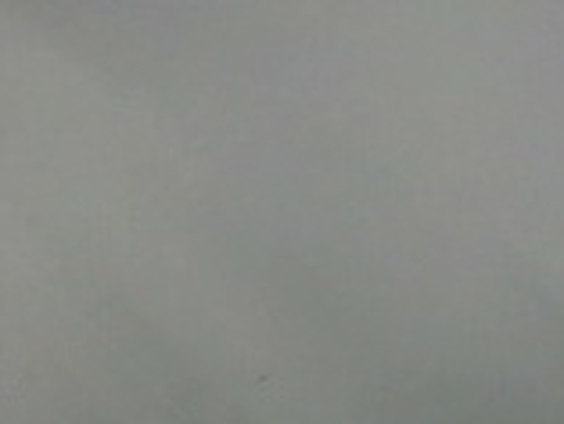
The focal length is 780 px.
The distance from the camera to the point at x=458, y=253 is 174 millimeters.
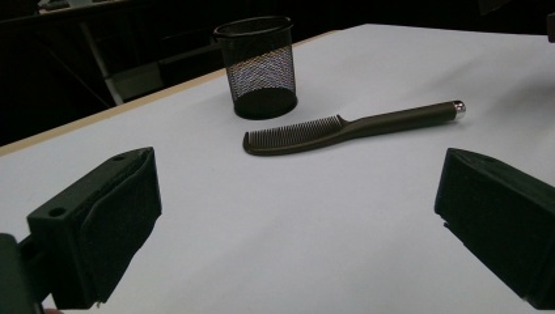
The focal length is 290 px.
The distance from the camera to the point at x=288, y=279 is 171 millimeters.
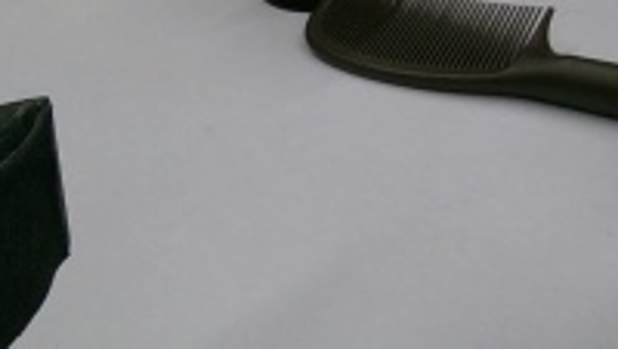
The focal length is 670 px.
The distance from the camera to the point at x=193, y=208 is 238 millimeters.
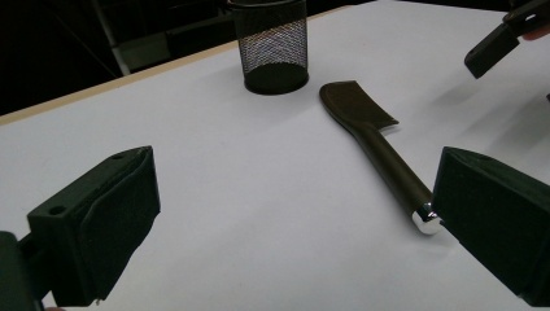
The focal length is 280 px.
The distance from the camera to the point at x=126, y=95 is 375 millimeters.
